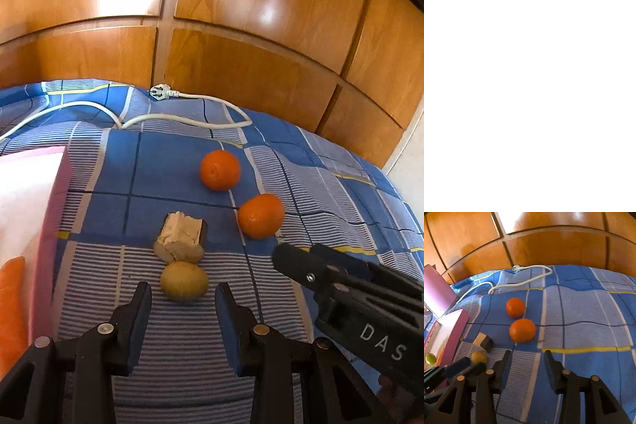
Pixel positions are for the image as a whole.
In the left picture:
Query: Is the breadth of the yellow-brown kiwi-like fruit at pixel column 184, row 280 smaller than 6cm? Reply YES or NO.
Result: YES.
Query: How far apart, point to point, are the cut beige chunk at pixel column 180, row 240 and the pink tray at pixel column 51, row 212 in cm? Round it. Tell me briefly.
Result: It's about 9cm.
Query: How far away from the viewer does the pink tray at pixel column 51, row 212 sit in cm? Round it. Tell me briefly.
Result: 12cm.
